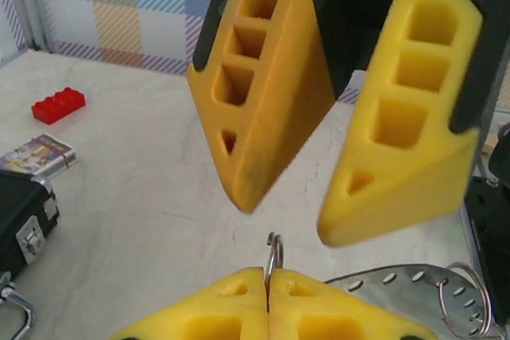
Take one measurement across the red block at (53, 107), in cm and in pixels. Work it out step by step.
Actual size ~ 6.8 cm
Edge pixels: (35, 117), (81, 94)
Size in pixels = sqrt((81 - 35)**2 + (117 - 94)**2) = 51 px
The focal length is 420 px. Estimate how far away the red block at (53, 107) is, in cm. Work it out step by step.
Distance = focal length * actual size / size in pixels = 420 * 6.8 / 51 = 56.0 cm
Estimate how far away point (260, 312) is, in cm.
7.1
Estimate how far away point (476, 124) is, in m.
0.083
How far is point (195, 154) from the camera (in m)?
0.537
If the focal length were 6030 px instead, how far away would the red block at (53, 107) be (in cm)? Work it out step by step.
Distance = focal length * actual size / size in pixels = 6030 * 6.8 / 51 = 804.0 cm
